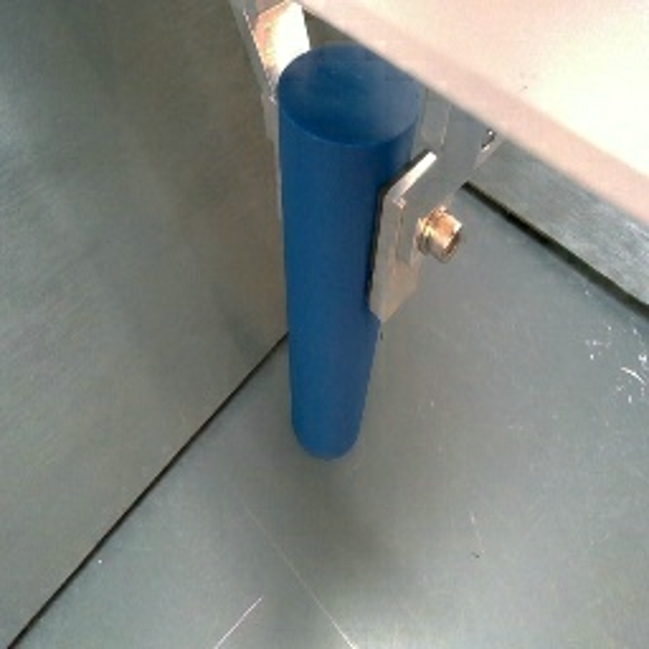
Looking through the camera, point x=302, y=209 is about 127 mm away.
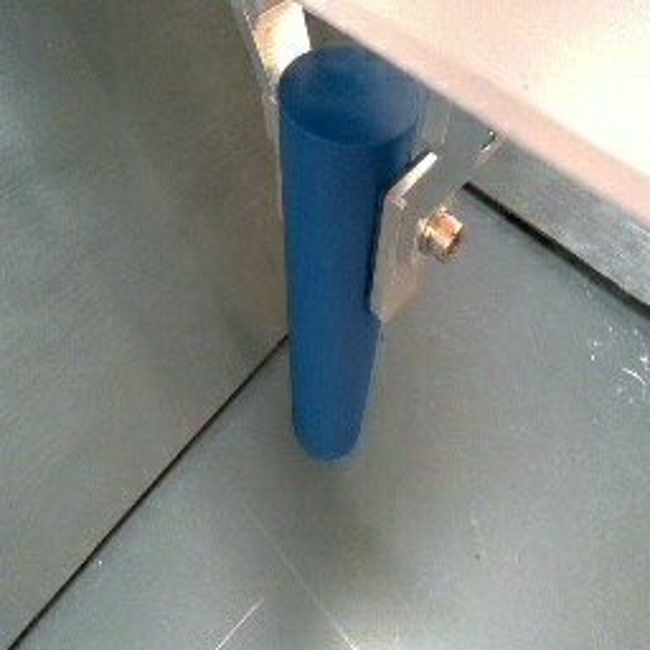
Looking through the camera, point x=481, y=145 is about 104 mm away.
